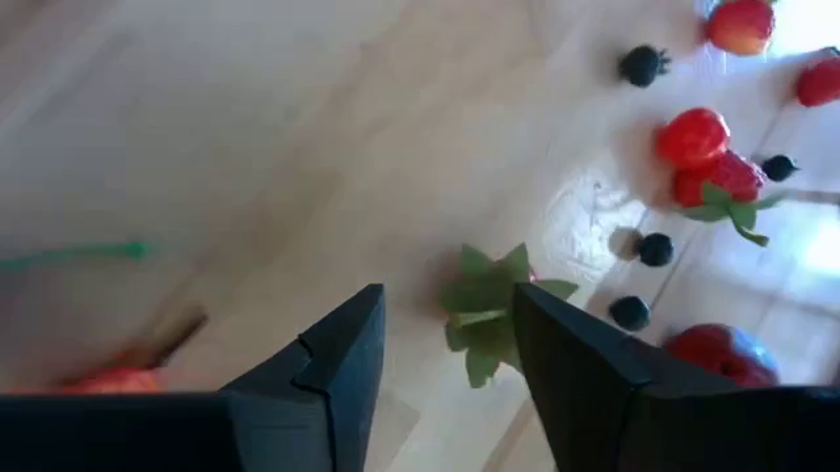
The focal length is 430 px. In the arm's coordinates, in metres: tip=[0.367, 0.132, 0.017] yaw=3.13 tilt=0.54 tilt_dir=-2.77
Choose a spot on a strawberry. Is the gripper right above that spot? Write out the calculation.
Strawberry: at (488, 311)
Where the gripper would land: (410, 284)
Gap right in the image ~ 0.014 m
Gap up in the image ~ -0.005 m
Image right, in the arm's axes = (cos(yaw), sin(yaw)) = (cos(3.13), sin(3.13)) = (-1.000, 0.012)
Image up, in the arm's axes = (-sin(yaw), cos(yaw)) = (-0.012, -1.000)
Move = gap right * image right + gap up * image up = 0.014 * (-1.000, 0.012) + (-0.005) * (-0.012, -1.000) = (-0.014, 0.005) m
Target = tip + move = (0.367, 0.132) + (-0.014, 0.005) = (0.353, 0.137) m
Distance to move = sqrt((-0.014)**2 + 0.005**2) = 0.015 m
Lined up (within 0.02 m)? 0.015 < 0.02, so yes
